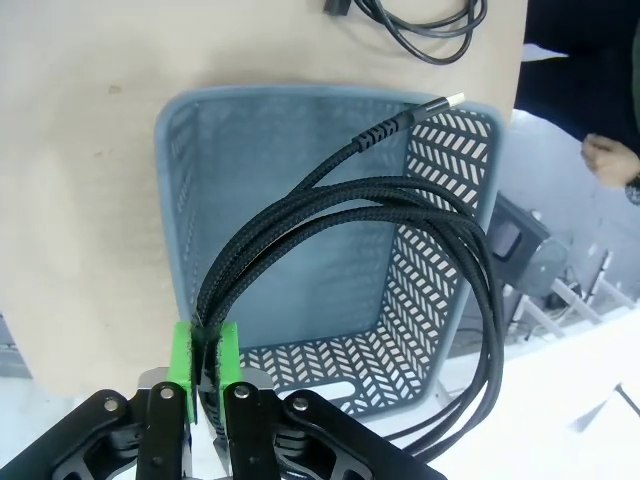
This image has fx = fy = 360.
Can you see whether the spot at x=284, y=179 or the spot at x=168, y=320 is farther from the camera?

The spot at x=168, y=320

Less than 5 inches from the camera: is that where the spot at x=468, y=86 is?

No

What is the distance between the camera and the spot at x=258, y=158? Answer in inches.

12.9 inches

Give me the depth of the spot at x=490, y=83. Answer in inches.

11.1 inches

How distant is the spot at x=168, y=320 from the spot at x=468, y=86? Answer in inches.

16.6 inches

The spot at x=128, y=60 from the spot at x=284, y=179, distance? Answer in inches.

7.9 inches

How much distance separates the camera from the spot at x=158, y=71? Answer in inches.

11.7 inches

